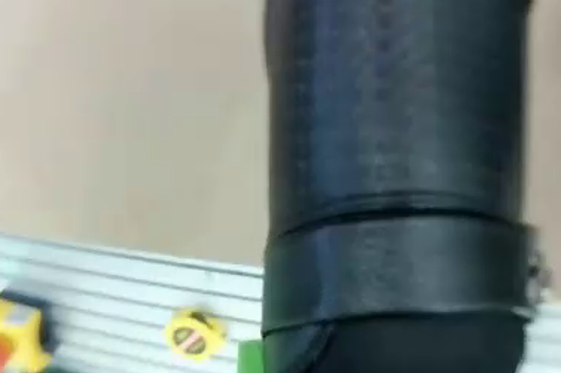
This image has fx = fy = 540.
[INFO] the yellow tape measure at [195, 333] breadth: 58 millimeters
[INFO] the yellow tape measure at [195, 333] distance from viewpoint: 568 millimeters
